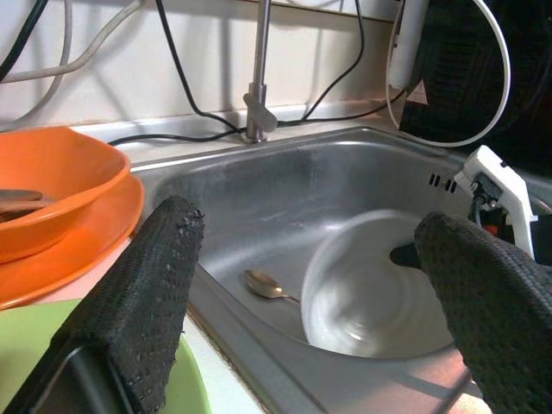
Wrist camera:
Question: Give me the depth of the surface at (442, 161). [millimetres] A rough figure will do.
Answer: 574 millimeters

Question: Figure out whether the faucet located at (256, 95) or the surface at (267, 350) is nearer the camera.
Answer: the surface at (267, 350)

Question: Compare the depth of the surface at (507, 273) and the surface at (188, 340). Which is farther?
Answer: the surface at (188, 340)

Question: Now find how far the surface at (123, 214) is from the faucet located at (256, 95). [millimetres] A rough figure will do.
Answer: 299 millimeters

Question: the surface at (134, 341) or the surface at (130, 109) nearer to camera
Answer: the surface at (134, 341)

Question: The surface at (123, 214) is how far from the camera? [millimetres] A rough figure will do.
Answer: 306 millimeters

